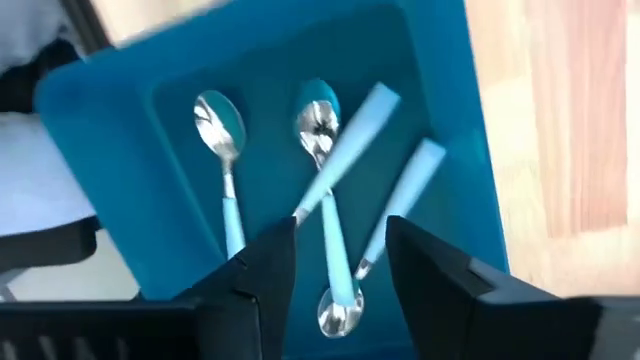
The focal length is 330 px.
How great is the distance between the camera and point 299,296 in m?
0.247

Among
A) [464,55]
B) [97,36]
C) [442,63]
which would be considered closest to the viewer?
[464,55]

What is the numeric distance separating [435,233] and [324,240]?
73 mm

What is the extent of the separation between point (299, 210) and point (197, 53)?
0.368 ft

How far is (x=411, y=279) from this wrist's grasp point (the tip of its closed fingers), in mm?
28

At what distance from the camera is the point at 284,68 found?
0.190 metres

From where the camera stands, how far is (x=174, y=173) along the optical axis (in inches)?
8.67

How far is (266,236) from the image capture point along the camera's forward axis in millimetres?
87

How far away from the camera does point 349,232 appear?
0.220 metres

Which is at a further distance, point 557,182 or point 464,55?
point 557,182

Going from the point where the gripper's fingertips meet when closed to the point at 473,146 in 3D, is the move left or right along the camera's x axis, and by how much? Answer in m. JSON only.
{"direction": "right", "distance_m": 0.055}

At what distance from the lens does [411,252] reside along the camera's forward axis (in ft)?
0.284

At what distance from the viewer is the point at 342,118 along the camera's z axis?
19.4 centimetres

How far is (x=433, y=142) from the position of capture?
0.180 m

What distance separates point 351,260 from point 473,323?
0.169 m

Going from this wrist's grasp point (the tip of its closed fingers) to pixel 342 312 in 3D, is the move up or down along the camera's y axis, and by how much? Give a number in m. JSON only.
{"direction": "down", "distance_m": 0.076}

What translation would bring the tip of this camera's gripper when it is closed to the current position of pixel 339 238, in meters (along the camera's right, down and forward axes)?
(0.003, 0.020, 0.106)

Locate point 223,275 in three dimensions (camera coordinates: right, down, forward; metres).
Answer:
(-0.019, 0.019, 0.066)

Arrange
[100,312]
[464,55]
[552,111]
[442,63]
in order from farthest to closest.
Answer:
[552,111] → [442,63] → [464,55] → [100,312]

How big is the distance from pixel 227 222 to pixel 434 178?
0.139 metres

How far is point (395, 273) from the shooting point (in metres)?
0.098

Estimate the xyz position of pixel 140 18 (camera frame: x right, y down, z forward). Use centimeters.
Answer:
(-10.6, -9.6, 19.3)

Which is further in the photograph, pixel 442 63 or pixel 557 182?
pixel 557 182

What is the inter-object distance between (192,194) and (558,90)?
230mm

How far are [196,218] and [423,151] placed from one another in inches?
6.25

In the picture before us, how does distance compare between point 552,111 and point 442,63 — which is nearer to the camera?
point 442,63

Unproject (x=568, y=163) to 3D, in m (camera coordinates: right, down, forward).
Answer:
(0.143, -0.009, 0.185)
